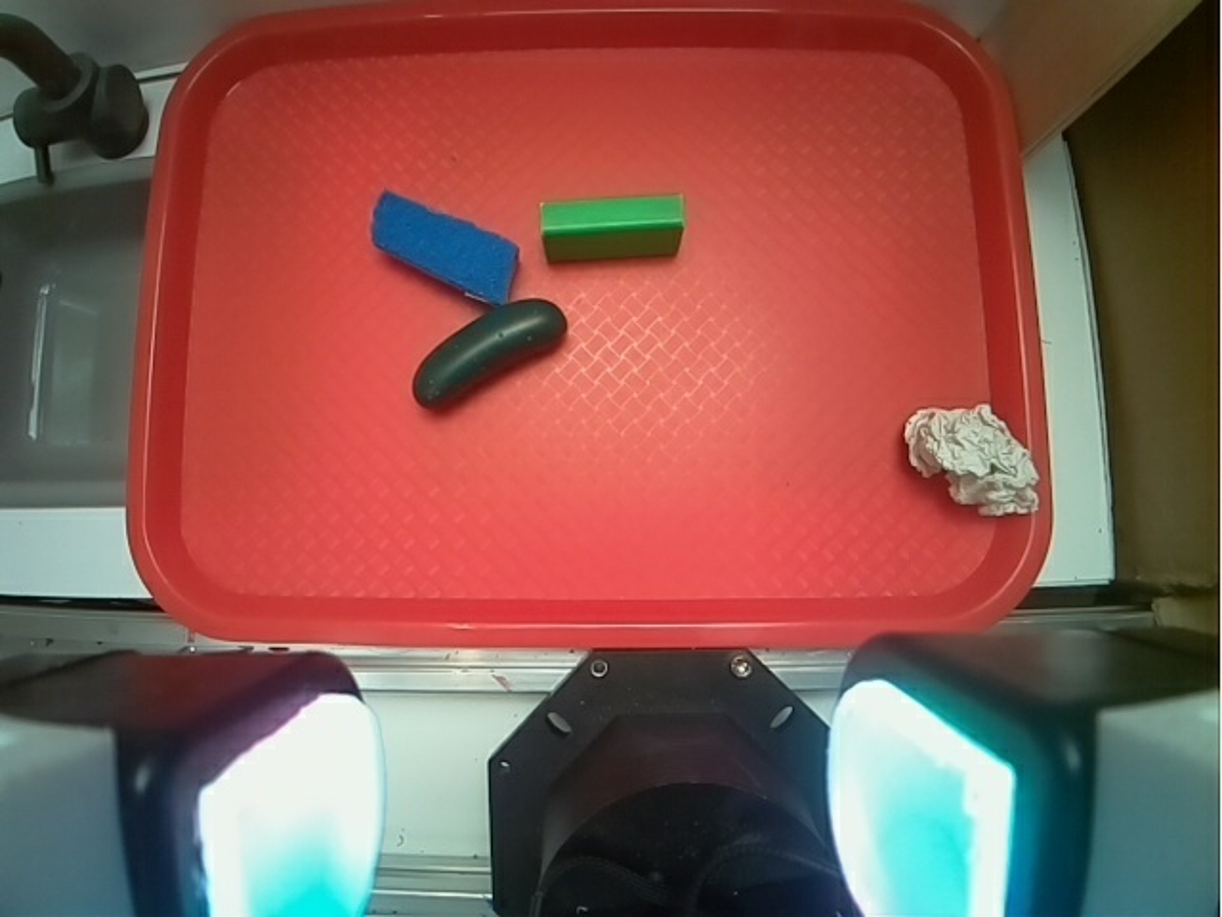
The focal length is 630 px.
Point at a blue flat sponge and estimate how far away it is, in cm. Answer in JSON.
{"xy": [442, 243], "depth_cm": 26.7}
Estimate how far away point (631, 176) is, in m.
0.292
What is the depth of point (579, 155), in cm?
29.3
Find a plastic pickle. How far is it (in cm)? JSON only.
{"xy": [487, 354], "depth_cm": 26.4}
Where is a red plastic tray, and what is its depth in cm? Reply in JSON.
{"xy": [571, 554], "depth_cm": 27.9}
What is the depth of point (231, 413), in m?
0.285
